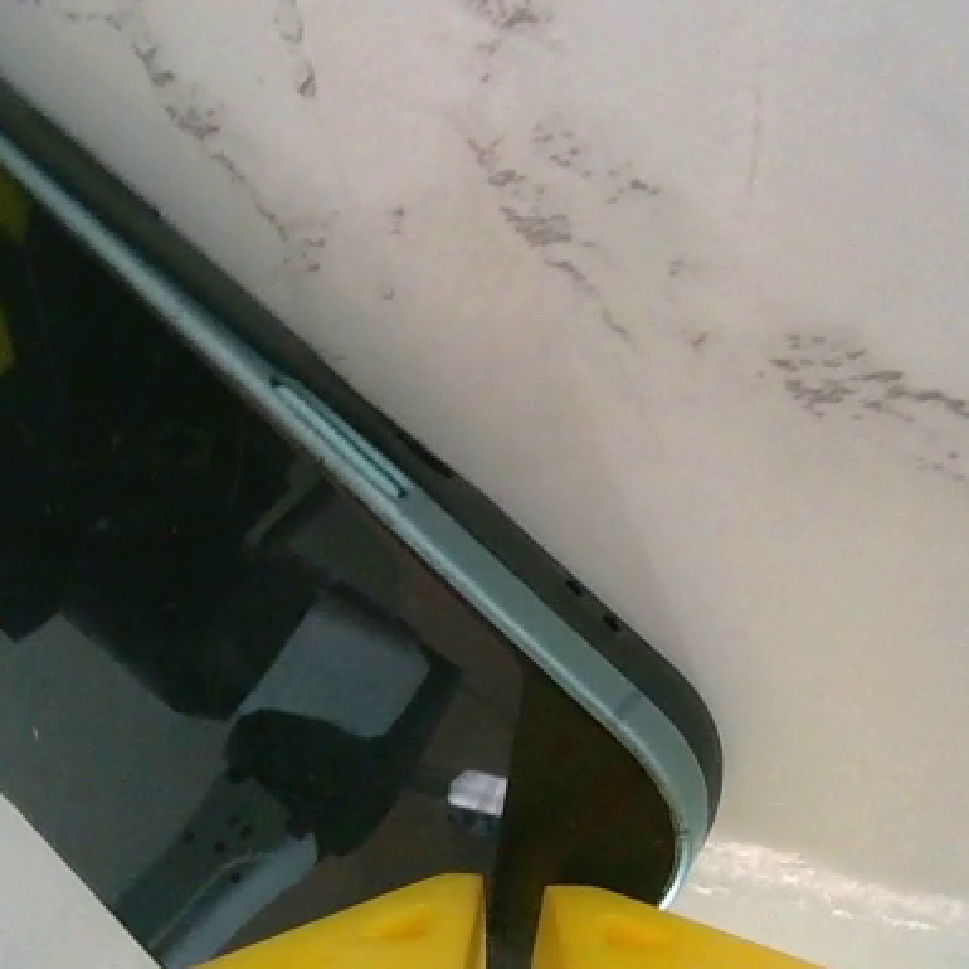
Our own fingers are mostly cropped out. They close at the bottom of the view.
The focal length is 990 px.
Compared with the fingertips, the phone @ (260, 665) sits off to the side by 1in to the left.
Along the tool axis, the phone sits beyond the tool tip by 1in.
